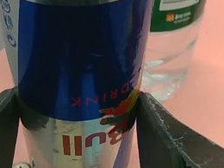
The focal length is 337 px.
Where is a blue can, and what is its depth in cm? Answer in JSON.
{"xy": [73, 34], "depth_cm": 9.7}
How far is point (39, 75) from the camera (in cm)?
11.0
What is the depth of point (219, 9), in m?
0.29
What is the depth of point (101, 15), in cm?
9.5
